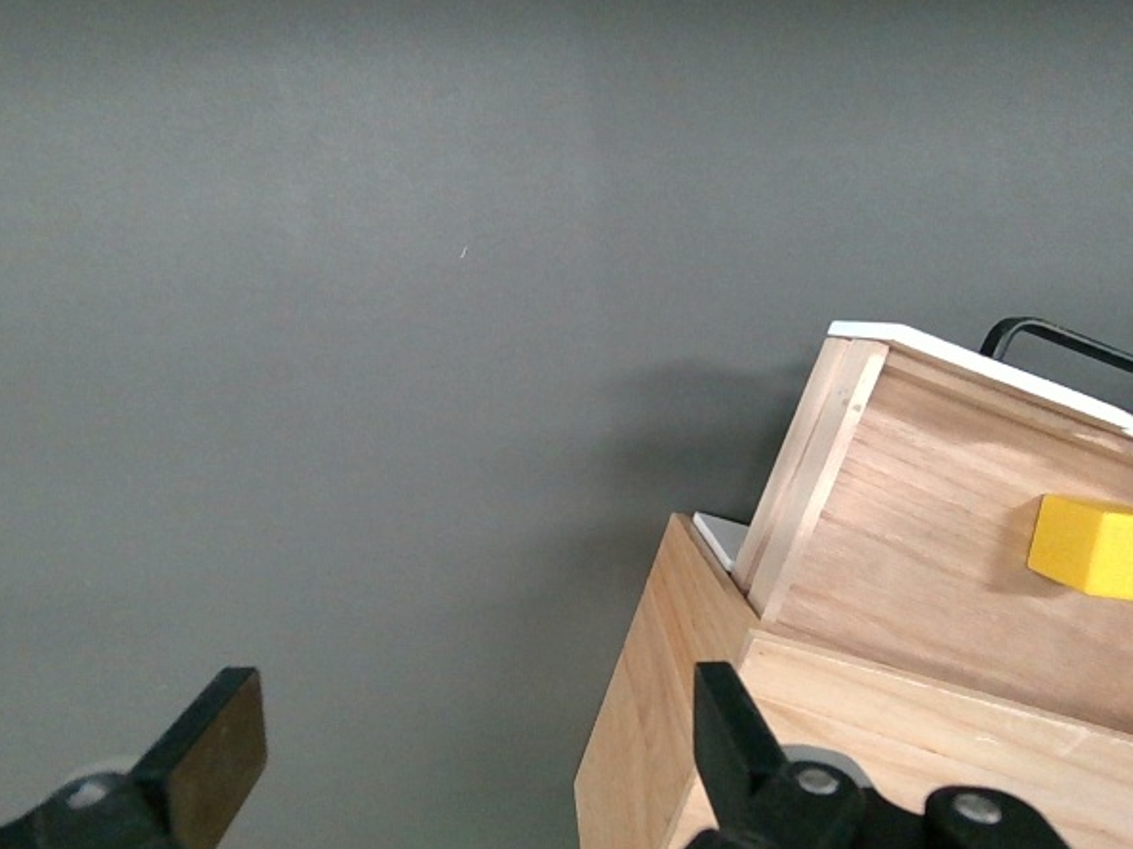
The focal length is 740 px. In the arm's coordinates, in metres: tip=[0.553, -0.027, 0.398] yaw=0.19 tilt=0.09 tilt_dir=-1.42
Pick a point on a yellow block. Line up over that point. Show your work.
Yellow block: at (1084, 538)
Spot straight below the gripper: (517, 418)
Gap right in the image ≈ 0.328 m
Gap up in the image ≈ -0.051 m
Image right, in the arm's axes = (cos(yaw), sin(yaw)) = (cos(0.19), sin(0.19)) = (0.982, 0.189)
Image up, in the arm's axes = (-sin(yaw), cos(yaw)) = (-0.189, 0.982)
Move = gap right * image right + gap up * image up = 0.328 * (0.982, 0.189) + (-0.051) * (-0.189, 0.982) = (0.332, 0.012) m
Goal = tip + move = (0.553, -0.027) + (0.332, 0.012) = (0.885, -0.015) m
Length of the move = sqrt(0.332^2 + 0.012^2) = 0.332 m
Lined up before moving (within 0.02 m)? 0.332 >= 0.02, so no
